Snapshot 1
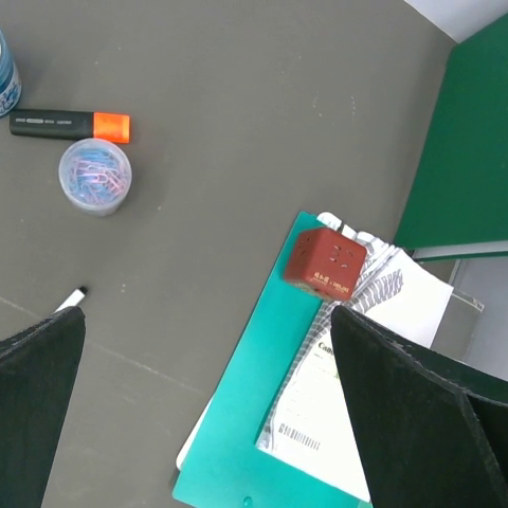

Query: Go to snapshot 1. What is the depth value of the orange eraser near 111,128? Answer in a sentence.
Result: The distance from the camera to the orange eraser near 111,128 is 38.7 centimetres.
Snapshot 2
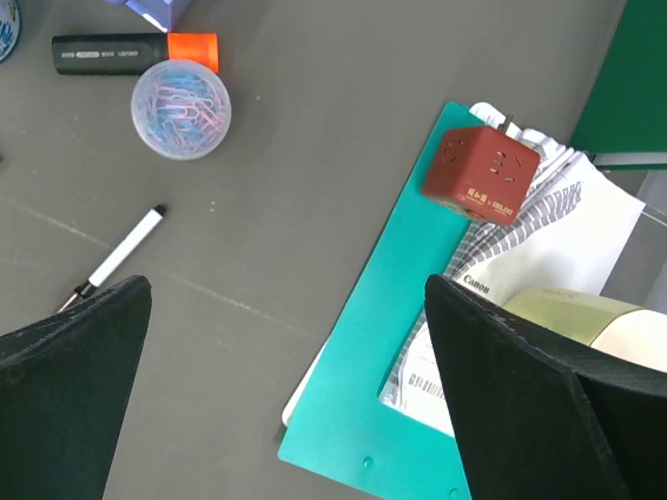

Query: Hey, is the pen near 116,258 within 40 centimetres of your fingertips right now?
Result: Yep.
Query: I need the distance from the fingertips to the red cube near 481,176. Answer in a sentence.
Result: The distance separating the red cube near 481,176 from the fingertips is 22.1 centimetres.
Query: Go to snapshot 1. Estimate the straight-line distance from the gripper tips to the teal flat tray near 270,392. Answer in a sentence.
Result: The teal flat tray near 270,392 lies roughly 31.2 centimetres from the fingertips.
